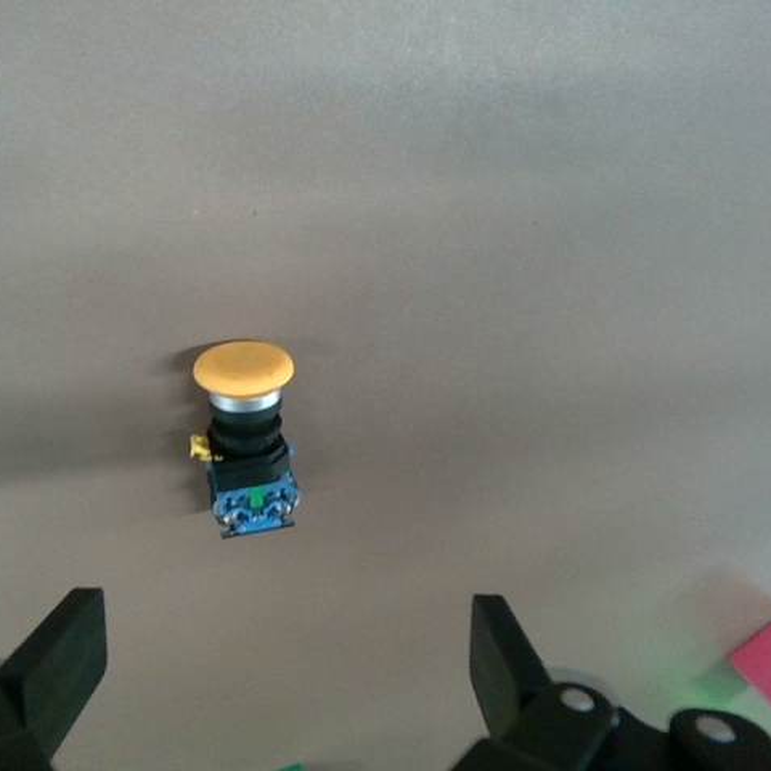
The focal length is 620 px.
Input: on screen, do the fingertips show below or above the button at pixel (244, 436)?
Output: The fingertips appear below the button at pixel (244, 436) in the photo.
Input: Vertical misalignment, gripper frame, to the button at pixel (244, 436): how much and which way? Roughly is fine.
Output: The gripper's vertical error to the button at pixel (244, 436), expressed in its own frame, is 4 centimetres up.
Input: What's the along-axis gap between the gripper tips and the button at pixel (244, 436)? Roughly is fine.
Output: Moving straight along its axis, the tool tip reaches the level of the button at pixel (244, 436) after 8 centimetres.
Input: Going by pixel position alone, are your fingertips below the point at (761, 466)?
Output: Yes.
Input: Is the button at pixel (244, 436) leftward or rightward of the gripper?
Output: The button at pixel (244, 436) lies to the gripper's left.
